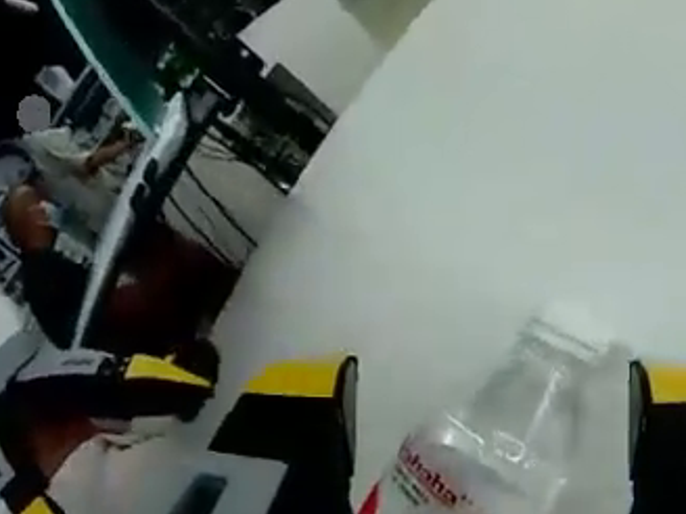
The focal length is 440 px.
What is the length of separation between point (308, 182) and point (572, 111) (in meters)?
0.288

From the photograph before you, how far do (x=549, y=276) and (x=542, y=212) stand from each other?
0.125 feet

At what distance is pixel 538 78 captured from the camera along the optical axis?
25.5 cm

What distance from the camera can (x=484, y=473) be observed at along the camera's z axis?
120mm

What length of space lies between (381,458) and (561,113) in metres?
0.223

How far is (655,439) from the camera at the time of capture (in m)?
0.071

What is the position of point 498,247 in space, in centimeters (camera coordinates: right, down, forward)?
(8.1, -0.4, 22.1)

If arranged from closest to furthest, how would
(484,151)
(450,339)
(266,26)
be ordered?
(450,339) < (484,151) < (266,26)

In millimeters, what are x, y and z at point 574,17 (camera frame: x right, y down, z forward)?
(162, -174, 253)

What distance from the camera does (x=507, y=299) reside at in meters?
0.203

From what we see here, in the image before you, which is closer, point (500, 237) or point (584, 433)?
point (584, 433)

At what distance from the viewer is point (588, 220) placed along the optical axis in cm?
18.4

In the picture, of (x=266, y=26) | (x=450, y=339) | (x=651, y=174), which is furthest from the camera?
(x=266, y=26)

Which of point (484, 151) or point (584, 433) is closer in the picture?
point (584, 433)

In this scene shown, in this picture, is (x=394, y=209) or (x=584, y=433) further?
(x=394, y=209)

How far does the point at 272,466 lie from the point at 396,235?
0.237 metres

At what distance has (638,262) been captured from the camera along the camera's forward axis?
154 millimetres

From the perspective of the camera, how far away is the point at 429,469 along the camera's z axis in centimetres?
13.1

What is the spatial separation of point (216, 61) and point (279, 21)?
1.402 m

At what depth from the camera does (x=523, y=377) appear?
0.440 feet

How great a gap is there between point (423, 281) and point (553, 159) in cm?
10.2

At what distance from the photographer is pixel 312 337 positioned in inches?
12.57

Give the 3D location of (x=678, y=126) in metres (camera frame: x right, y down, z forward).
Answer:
(0.158, -0.059, 0.159)
